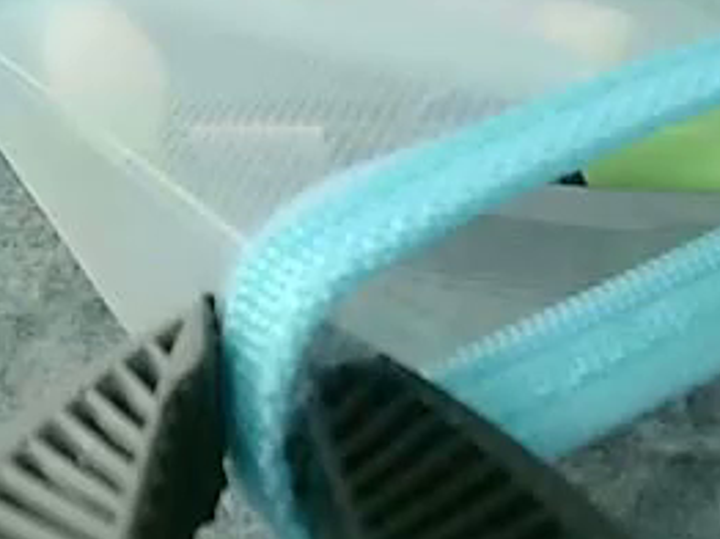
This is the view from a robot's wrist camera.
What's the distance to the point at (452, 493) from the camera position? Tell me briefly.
The camera is separated from the point at (452, 493) by 0.100 m.
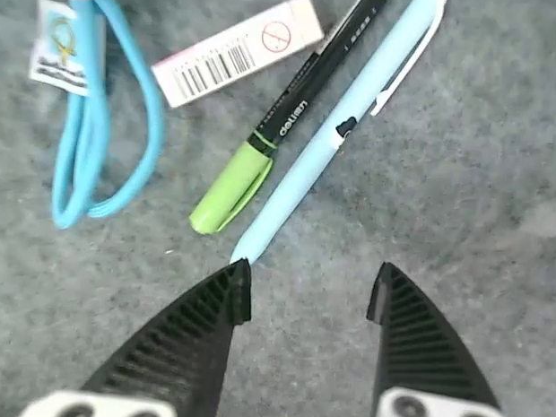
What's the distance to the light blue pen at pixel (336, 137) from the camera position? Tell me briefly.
The camera is separated from the light blue pen at pixel (336, 137) by 0.155 m.
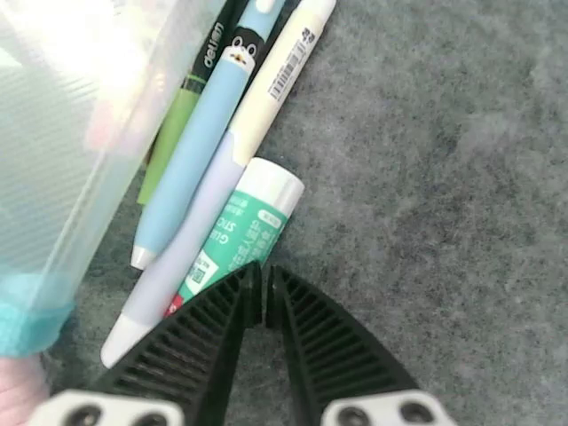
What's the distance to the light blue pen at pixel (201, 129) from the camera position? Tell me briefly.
The camera is separated from the light blue pen at pixel (201, 129) by 0.128 m.
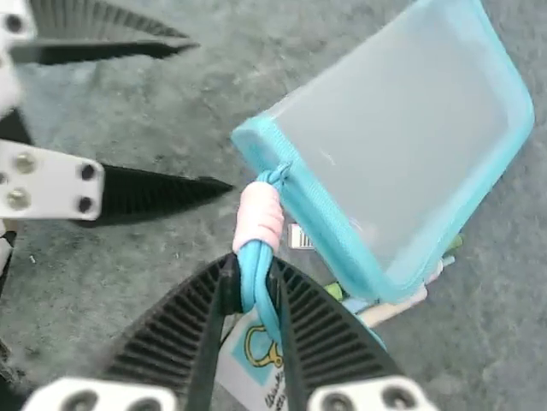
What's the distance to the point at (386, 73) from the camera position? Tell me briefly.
The camera is separated from the point at (386, 73) by 0.267 m.
